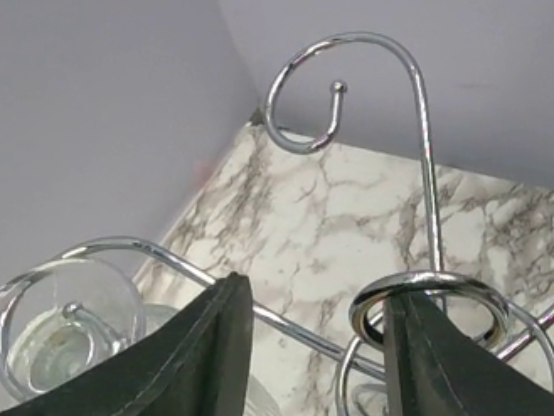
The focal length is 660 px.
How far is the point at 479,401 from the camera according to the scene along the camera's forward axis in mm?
77

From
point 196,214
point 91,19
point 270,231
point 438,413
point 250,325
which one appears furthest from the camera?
point 196,214

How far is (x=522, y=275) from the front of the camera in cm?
52.8

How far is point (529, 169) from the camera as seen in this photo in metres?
0.619

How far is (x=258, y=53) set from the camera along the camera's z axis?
0.701m

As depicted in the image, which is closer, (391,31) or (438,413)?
(438,413)

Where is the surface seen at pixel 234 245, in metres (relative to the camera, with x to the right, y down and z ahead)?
(-0.039, 0.035, 0.640)

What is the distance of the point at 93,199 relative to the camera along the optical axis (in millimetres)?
600

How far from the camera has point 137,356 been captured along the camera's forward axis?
99 mm

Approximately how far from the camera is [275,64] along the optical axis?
702mm

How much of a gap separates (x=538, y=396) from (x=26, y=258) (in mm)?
532

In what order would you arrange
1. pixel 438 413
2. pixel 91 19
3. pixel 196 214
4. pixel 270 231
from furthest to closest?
pixel 196 214 > pixel 270 231 > pixel 91 19 > pixel 438 413

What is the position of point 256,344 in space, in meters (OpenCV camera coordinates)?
(-0.016, 0.116, 0.564)

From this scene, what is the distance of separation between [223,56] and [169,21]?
0.281 feet

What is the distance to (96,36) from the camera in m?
0.560

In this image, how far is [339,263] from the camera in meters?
0.591

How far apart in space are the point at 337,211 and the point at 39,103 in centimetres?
27.3

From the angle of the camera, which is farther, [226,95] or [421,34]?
[226,95]

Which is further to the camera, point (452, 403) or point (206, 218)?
point (206, 218)

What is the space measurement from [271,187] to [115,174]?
0.153m

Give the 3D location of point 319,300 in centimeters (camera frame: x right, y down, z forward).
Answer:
(3.7, 8.0, 57.2)

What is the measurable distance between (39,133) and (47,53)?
63 mm

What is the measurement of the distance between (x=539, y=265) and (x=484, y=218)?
0.224ft
